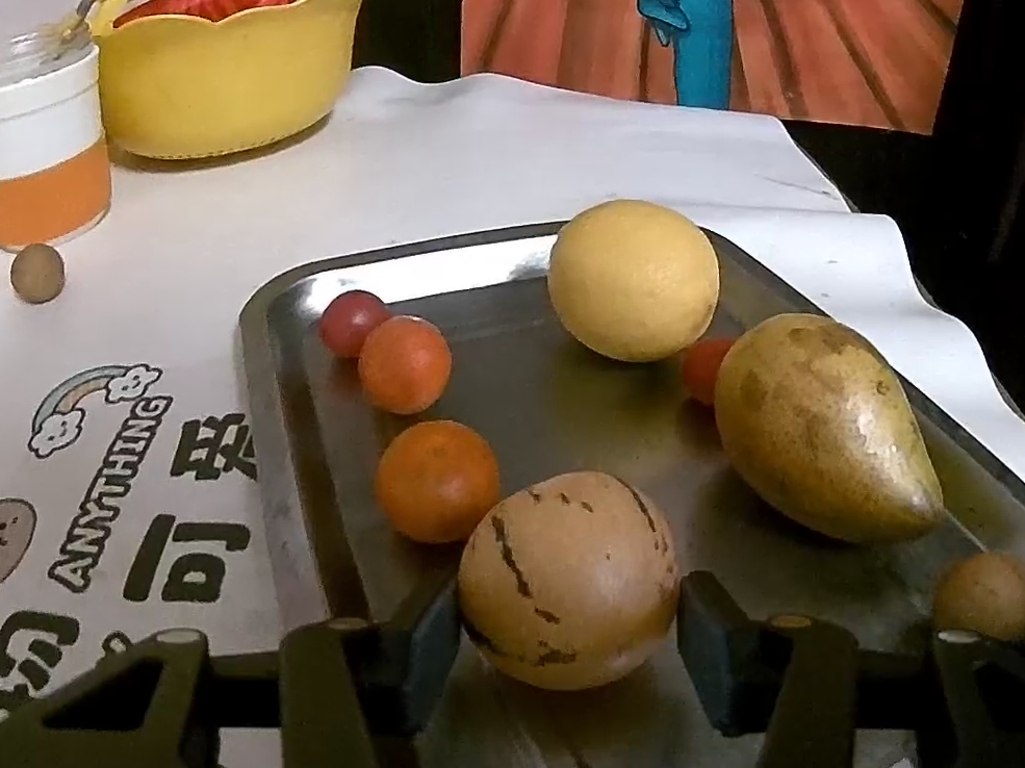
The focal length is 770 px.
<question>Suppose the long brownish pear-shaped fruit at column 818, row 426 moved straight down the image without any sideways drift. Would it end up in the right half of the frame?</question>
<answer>yes</answer>
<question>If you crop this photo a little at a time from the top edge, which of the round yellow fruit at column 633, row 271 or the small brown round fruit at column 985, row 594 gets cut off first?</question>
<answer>the round yellow fruit</answer>
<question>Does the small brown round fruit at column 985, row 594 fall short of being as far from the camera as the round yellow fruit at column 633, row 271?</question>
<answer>yes</answer>
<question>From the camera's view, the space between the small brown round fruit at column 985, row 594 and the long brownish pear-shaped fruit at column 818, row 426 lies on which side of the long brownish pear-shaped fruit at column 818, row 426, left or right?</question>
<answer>right</answer>
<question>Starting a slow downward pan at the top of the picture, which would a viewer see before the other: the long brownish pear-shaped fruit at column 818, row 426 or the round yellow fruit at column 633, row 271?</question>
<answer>the round yellow fruit</answer>
